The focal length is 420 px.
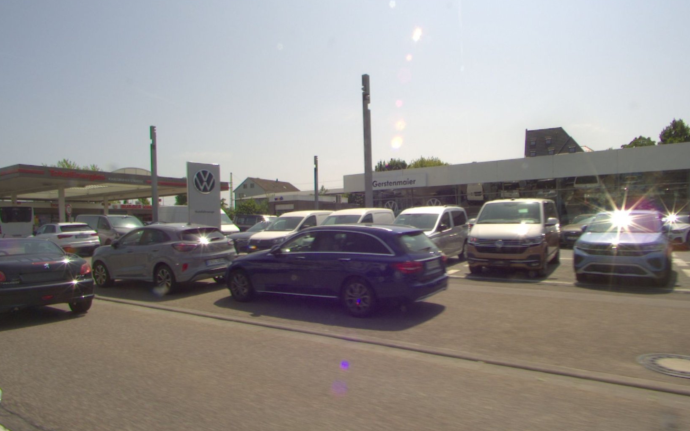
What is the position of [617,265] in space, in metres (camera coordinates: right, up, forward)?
(5.49, -0.97, 8.04)

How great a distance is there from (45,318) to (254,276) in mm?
3644

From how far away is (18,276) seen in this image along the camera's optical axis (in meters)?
6.53

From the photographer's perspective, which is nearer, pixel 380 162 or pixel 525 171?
pixel 525 171

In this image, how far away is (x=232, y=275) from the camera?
853 centimetres

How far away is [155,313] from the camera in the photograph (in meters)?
7.94

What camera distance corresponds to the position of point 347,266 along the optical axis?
22.4ft

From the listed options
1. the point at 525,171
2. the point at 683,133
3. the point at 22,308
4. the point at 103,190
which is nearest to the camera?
the point at 22,308

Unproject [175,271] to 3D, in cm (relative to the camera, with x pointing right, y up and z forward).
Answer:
(-370, -118, 930)

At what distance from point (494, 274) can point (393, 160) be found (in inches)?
2683

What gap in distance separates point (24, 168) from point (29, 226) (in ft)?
24.5

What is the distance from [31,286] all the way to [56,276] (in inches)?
14.3

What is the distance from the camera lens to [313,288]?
23.8 feet

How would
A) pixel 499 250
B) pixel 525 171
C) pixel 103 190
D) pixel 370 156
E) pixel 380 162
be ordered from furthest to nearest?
pixel 380 162 → pixel 103 190 → pixel 525 171 → pixel 370 156 → pixel 499 250

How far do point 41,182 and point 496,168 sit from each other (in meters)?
37.9

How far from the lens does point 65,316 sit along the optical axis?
7757mm

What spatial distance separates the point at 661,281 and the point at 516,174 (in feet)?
48.6

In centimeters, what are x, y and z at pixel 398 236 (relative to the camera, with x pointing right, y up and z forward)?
(88, -32, 669)

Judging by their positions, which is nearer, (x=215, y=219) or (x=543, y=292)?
(x=543, y=292)

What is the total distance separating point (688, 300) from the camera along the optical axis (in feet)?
23.1

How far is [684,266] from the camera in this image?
11238 mm

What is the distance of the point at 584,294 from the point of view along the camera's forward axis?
312 inches

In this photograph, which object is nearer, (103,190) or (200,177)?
(200,177)
